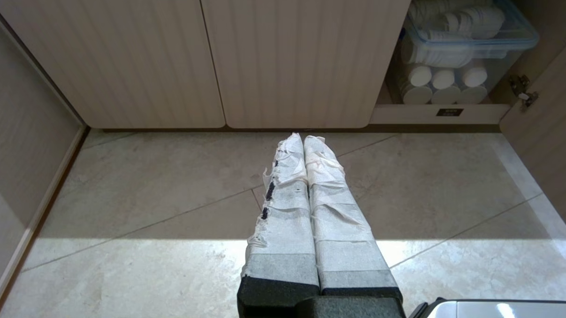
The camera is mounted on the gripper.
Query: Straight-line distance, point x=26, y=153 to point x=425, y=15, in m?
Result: 1.114 meters
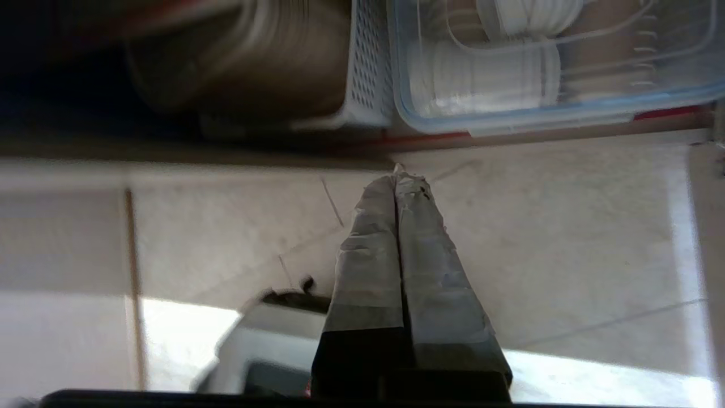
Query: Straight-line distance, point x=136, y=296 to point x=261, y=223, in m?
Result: 0.543 meters
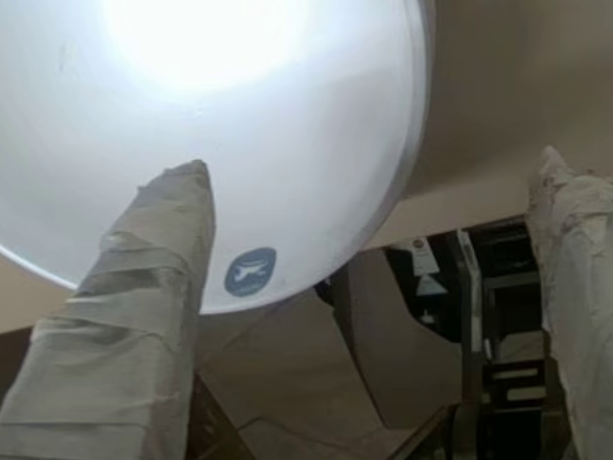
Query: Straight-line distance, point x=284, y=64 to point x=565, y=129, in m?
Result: 0.072 meters
